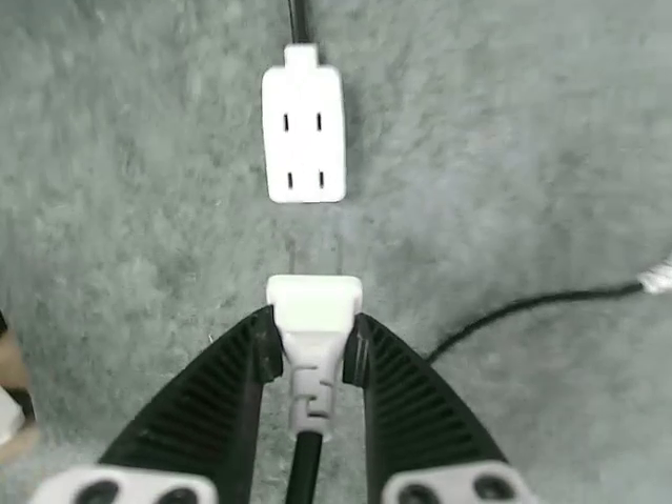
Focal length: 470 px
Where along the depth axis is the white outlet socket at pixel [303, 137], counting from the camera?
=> 17.2 centimetres
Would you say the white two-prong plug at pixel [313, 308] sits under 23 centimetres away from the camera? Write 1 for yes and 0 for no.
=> 1
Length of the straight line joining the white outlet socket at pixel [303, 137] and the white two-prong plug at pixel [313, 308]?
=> 7.5 centimetres
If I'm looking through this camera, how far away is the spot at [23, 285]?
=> 22.1 centimetres
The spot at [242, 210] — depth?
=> 20.5 centimetres
